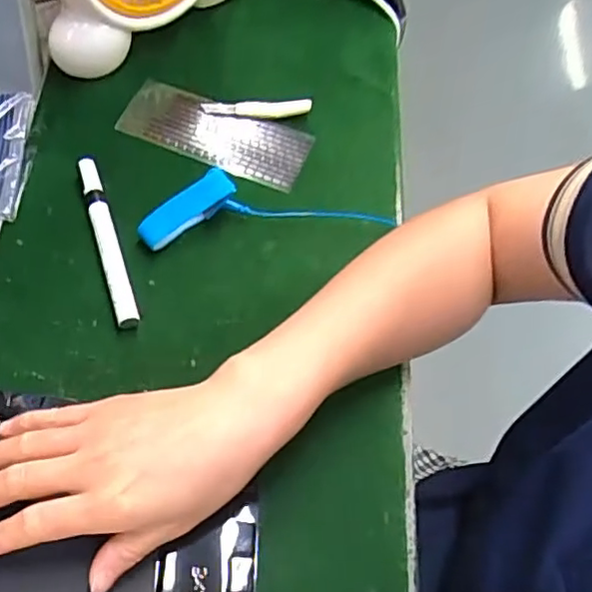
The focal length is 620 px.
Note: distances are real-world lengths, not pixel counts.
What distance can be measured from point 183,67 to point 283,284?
0.763 ft

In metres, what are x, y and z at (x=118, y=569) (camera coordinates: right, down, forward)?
(-0.093, 0.144, 0.301)

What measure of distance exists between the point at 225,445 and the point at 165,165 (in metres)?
0.262

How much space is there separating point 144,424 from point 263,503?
97 millimetres

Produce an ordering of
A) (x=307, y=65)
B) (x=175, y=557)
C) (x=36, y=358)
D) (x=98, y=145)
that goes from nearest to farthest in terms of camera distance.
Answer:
(x=175, y=557), (x=36, y=358), (x=98, y=145), (x=307, y=65)

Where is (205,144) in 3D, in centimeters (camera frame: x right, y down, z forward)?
(-7.9, -12.0, 52.5)

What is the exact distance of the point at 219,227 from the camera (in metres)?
0.481

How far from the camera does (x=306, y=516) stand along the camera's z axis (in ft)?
1.223

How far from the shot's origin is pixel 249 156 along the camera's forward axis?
20.70 inches

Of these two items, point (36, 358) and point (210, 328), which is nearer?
point (36, 358)

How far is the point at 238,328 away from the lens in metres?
0.437

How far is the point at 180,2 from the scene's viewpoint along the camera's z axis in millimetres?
560

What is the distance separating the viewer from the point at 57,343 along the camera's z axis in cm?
39.8

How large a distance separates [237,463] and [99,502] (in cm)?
7.4

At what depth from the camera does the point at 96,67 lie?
0.532 metres

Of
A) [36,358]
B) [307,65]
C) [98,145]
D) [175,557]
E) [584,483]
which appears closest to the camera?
[584,483]

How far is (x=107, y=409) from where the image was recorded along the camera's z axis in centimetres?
33.0

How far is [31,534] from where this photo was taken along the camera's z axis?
0.290 metres

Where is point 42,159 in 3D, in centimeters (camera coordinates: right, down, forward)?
(-19.8, -10.6, 47.3)

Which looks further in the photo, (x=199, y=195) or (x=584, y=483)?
(x=199, y=195)

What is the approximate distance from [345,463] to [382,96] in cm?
33.5

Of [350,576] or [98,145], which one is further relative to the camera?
[98,145]

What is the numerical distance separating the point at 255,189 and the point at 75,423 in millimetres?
253
